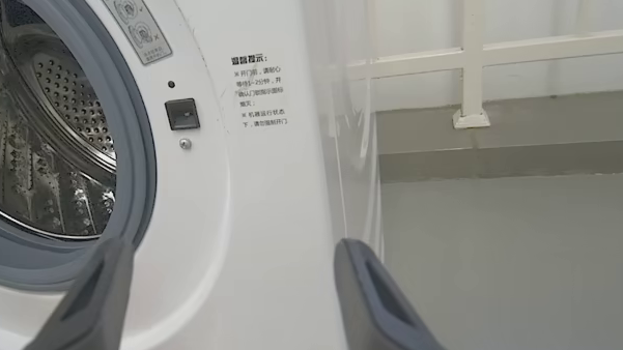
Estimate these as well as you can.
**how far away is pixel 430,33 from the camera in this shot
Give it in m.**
Roughly 1.026 m from the viewpoint.

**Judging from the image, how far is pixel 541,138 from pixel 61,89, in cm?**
~87.6 cm

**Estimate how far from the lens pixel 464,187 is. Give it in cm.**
I'd say 106.7 cm.

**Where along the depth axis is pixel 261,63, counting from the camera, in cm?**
28.8 cm from the camera.

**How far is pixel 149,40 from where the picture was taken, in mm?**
Roughly 307 mm from the viewpoint.

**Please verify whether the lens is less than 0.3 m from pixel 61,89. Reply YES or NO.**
NO

